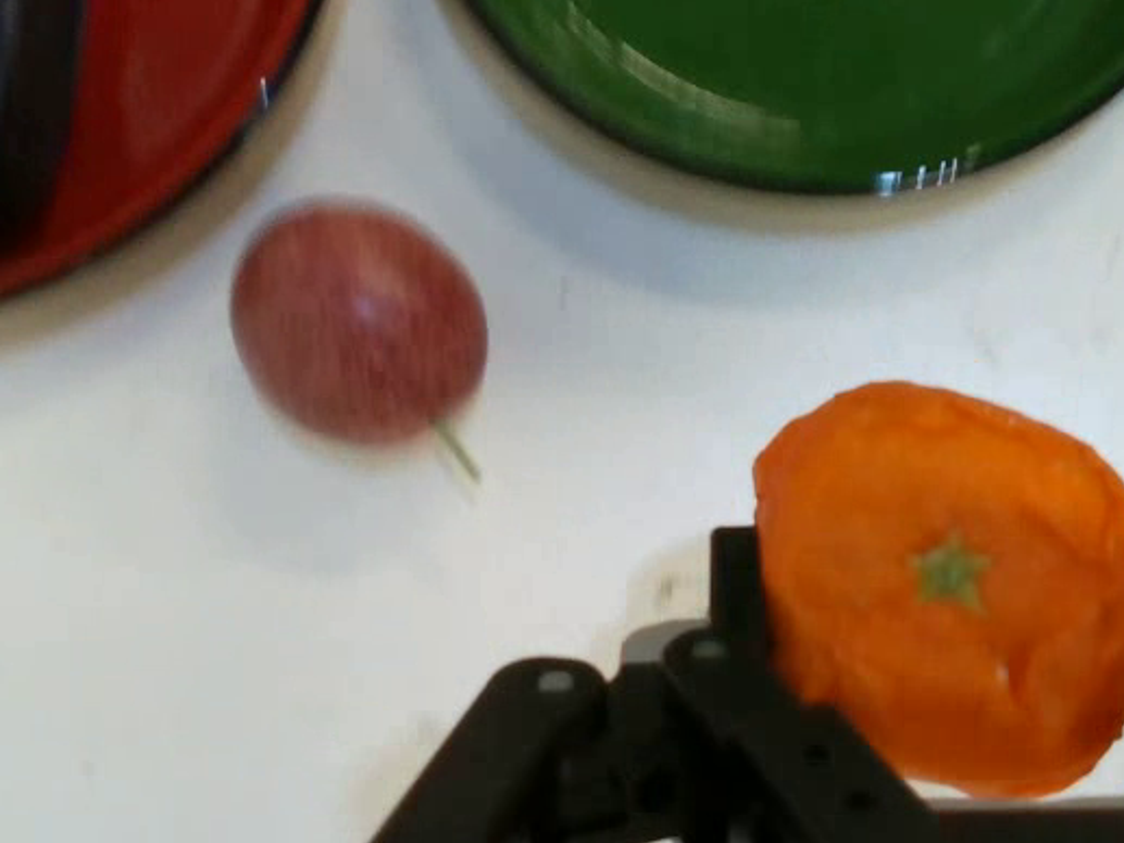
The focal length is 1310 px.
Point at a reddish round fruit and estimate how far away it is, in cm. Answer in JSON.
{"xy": [359, 322], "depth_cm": 30.9}
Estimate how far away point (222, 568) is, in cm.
35.2
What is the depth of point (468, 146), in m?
0.38
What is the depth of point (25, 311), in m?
0.37
